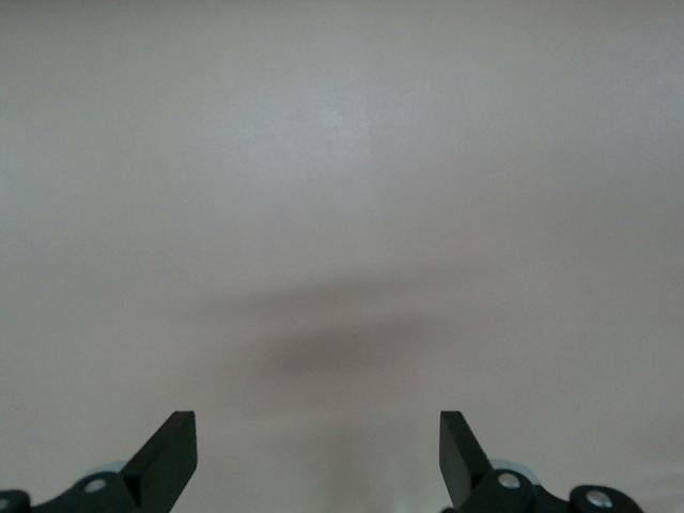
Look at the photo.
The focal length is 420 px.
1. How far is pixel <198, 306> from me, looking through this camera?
About 60.6 cm.
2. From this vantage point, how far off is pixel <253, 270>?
About 59.9 cm.
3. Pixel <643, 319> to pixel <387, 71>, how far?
About 53.4 cm.
